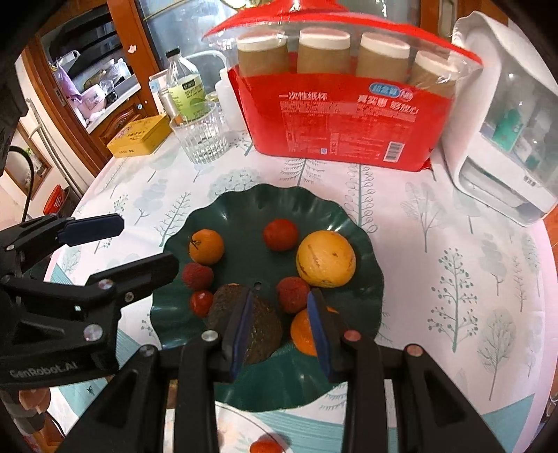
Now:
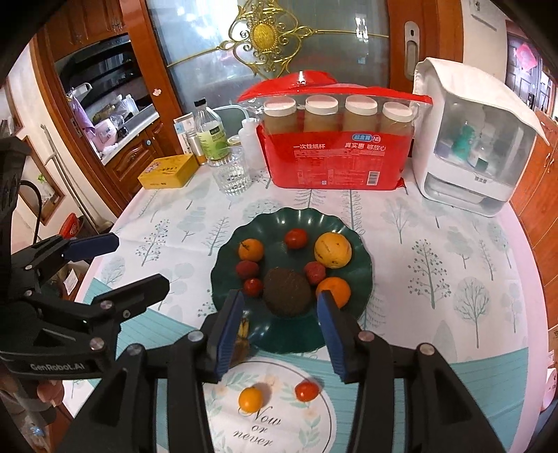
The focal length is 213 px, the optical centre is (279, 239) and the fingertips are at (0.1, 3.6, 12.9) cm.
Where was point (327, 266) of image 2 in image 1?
[314, 285]
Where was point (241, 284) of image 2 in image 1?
[190, 295]
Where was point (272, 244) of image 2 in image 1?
[240, 239]
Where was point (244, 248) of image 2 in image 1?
[193, 246]
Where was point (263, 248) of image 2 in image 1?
[223, 245]
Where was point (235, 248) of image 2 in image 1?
[187, 242]
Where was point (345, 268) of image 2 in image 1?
[344, 287]
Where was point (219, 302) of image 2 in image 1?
[158, 323]
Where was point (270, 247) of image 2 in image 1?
[237, 243]
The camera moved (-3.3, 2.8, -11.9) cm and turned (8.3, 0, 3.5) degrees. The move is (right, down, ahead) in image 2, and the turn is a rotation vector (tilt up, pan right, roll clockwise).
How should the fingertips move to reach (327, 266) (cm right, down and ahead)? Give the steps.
Match in image 1: (314, 285)
Lens distortion: small
Corrected for the turn = (314, 285) rotated by (-8.3, 0, -3.5) degrees = (319, 316)
Parallax in y = 316 - 266 = 50 px
Pixels from centre = 316 - 239 = 77 px
Depth = (focal length * move down - pixels from centre * move ahead) / parallax = (213 * 2.8 - 77 * (-11.9)) / 50 = (596.4 - (-916.3)) / 50 = 1512.7 / 50 = 30.3 cm
Right of the camera = (x - centre x) * depth / focal length = (327 - 279) * 30.3 / 213 = 6.8 cm
Down from the camera = (y - centre y) * depth / focal length = (266 - 239) * 30.3 / 213 = 3.8 cm
From the fingertips = (right, down, depth) - fingertips = (6.8, 3.8, 30.3) - (0.1, 3.6, 12.9) = (6.7, 0.2, 17.4) cm
Would closing now pinch that exact spot? no
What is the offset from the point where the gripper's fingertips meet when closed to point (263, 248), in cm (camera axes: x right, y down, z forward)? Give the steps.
Match in image 1: (223, 245)
Lens distortion: small
Corrected for the turn = (223, 245) rotated by (-8.3, 0, -3.5) degrees = (224, 280)
Parallax in x = 224 - 263 = -39 px
Pixels from centre = 224 - 279 = -55 px
Depth = (focal length * move right - pixels from centre * move ahead) / parallax = (213 * (-3.3) - (-55) * (-11.9)) / (-39) = (-702.9 - 654.5) / (-39) = -1357.4 / (-39) = 34.8 cm
Right of the camera = (x - centre x) * depth / focal length = (263 - 279) * 34.8 / 213 = -2.6 cm
Down from the camera = (y - centre y) * depth / focal length = (248 - 239) * 34.8 / 213 = 1.5 cm
From the fingertips = (right, down, depth) - fingertips = (-2.6, 1.5, 34.8) - (0.1, 3.6, 12.9) = (-2.7, -2.1, 21.9) cm
Would closing now pinch that exact spot? no
